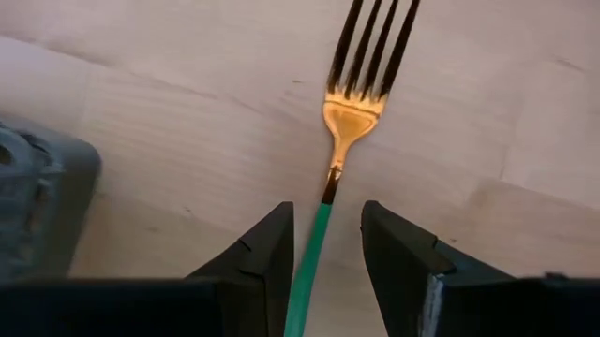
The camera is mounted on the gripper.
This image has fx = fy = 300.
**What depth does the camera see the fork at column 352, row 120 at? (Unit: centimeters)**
About 11.5 cm.

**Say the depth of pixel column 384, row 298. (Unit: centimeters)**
About 8.5 cm.

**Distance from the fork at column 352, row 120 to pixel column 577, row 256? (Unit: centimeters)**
About 9.9 cm.

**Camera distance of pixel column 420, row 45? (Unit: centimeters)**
About 11.6 cm.

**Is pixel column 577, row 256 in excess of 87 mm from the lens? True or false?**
True.

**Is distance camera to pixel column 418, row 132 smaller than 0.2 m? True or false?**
True.

